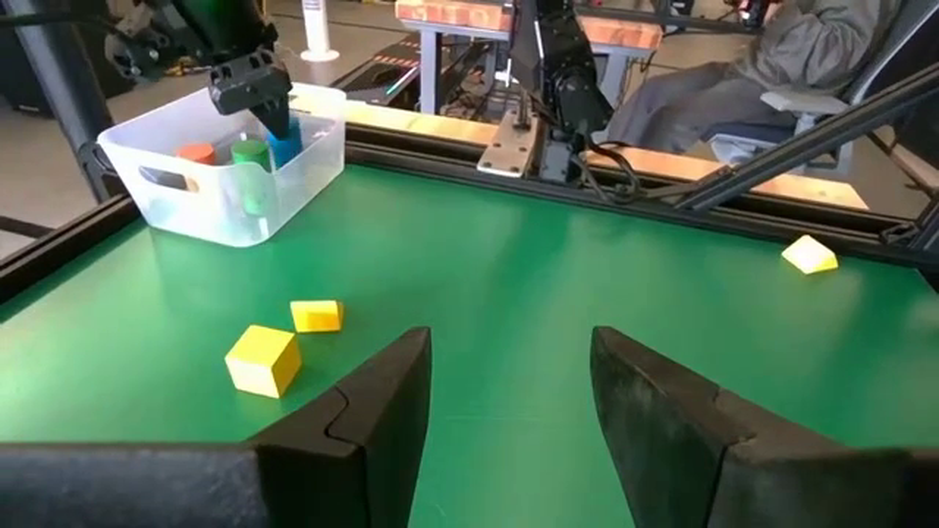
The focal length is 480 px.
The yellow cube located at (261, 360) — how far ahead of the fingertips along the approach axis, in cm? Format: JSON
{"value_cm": 14.2}
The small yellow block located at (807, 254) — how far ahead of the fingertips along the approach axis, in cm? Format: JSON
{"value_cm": 31.5}
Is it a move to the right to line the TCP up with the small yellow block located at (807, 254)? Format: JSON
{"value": true}
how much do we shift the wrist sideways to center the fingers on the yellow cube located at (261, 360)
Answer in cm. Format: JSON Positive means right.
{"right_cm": -13.3}
